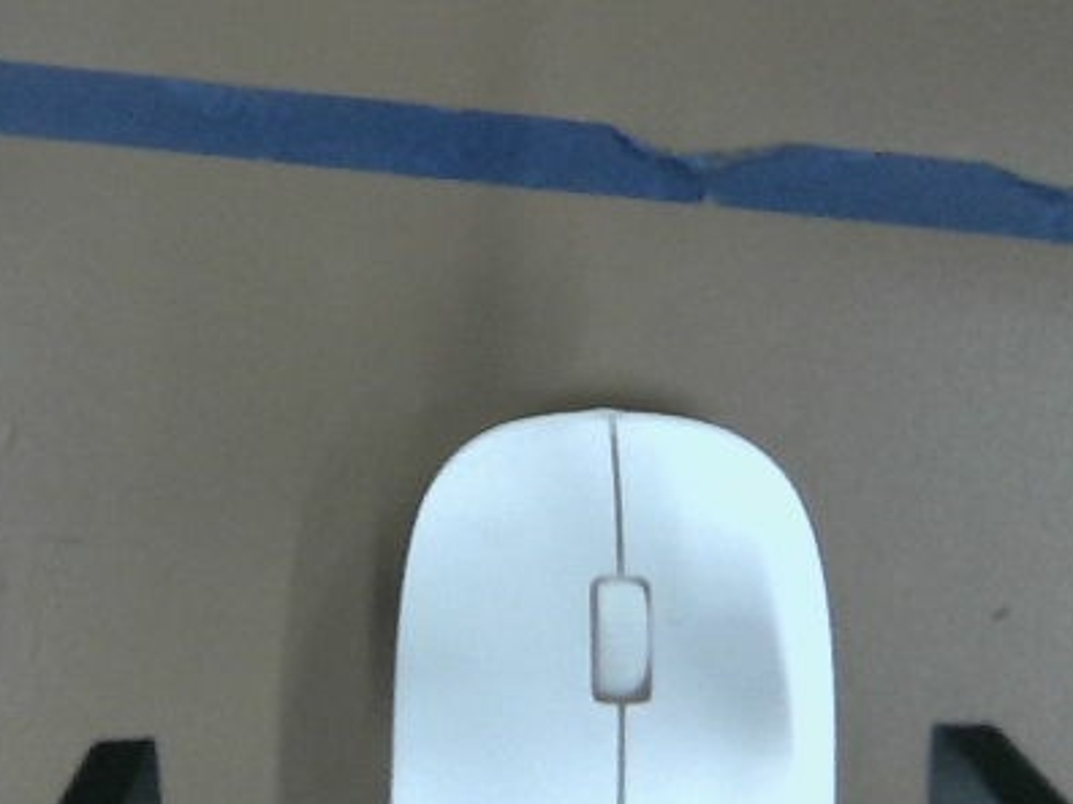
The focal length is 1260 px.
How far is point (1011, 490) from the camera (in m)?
0.182
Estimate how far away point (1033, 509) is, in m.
0.182
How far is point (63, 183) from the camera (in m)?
0.173
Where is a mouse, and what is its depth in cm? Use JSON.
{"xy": [615, 740], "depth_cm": 16.5}
